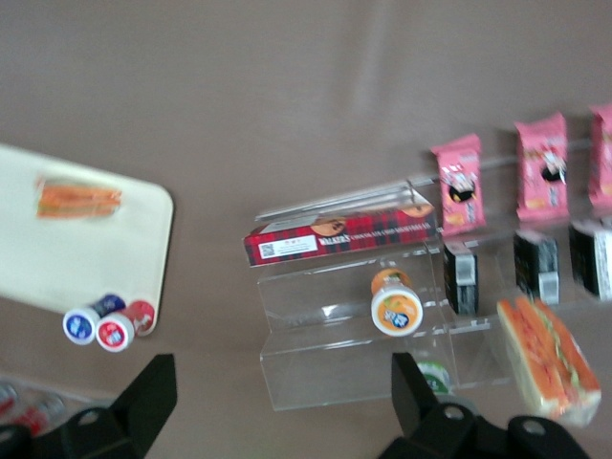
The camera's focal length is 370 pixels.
Operator: The sandwich seen at <78, 199>: how wide? Give it in cm. Number only.
Robot: 5.2
Operator: Calculate the distance from the tray seen at <76, 259> to the sandwich seen at <78, 199>. Give it in cm. Number only.
Robot: 14.1
Operator: From this vantage point, how far off is the tray seen at <76, 259>? Give it in cm. Number only.
Robot: 64.0
